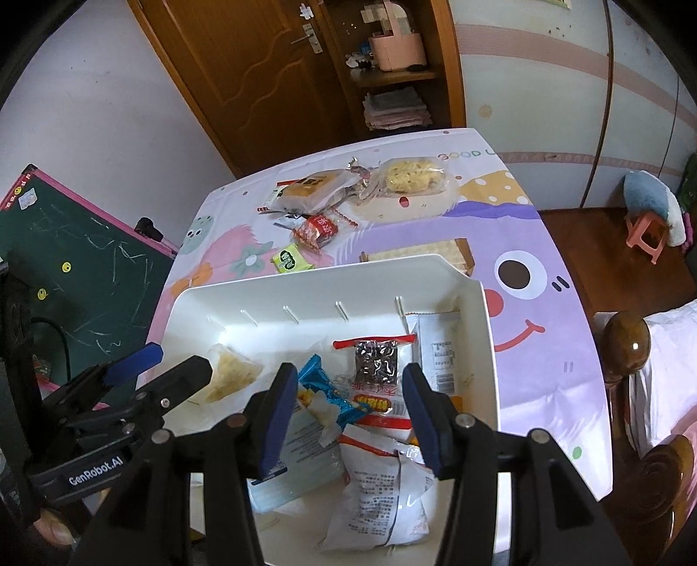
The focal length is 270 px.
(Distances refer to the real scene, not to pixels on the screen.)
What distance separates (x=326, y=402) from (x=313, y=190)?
0.894 ft

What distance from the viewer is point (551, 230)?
3.258ft

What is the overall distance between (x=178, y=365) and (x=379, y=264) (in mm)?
162

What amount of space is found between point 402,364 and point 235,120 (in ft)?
5.385

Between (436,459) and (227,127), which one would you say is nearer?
(436,459)

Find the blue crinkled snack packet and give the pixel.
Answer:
[325, 392]

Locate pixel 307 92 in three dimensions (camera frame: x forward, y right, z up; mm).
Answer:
(1103, -225, 1118)

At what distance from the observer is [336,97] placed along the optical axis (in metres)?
1.140

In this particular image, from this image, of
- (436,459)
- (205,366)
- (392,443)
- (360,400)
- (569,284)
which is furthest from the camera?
(569,284)

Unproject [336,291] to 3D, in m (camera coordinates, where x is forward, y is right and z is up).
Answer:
(0.247, -0.011, 0.008)

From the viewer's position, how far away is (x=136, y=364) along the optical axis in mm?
155

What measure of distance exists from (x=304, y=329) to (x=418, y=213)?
0.215 m

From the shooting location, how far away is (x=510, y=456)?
0.061m

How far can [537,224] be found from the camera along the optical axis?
0.914 ft

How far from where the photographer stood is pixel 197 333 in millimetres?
290

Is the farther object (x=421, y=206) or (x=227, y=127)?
(x=227, y=127)

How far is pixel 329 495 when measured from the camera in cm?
19.6

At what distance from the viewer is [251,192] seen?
50.8 centimetres
